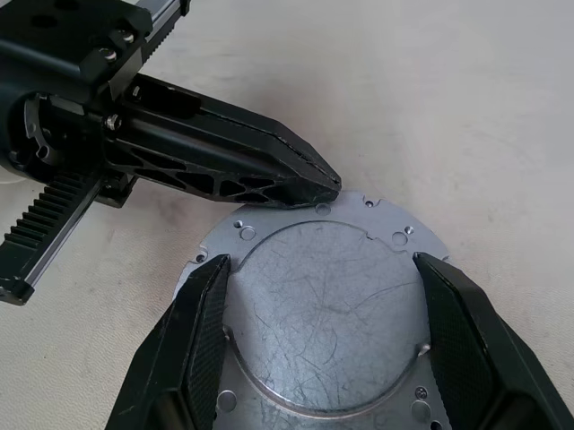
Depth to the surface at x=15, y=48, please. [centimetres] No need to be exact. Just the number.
8
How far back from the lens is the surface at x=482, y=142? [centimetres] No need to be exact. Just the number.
16
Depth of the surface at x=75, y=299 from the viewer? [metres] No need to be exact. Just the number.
0.13
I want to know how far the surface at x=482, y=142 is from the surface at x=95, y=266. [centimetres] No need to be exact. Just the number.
17
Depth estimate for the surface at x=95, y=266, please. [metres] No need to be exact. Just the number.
0.14
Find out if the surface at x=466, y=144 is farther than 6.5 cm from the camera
Yes.
